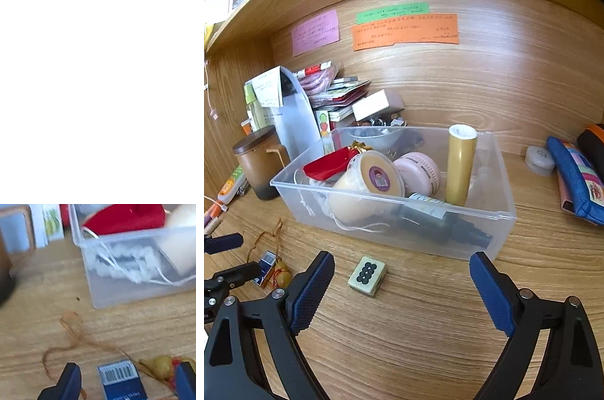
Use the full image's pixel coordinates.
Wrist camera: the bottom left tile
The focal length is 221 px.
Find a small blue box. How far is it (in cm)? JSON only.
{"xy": [126, 394], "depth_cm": 13.9}
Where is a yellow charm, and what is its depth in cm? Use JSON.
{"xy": [167, 367], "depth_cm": 14.5}
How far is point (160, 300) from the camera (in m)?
0.21
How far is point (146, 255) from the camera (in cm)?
16.8
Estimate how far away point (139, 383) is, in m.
0.14
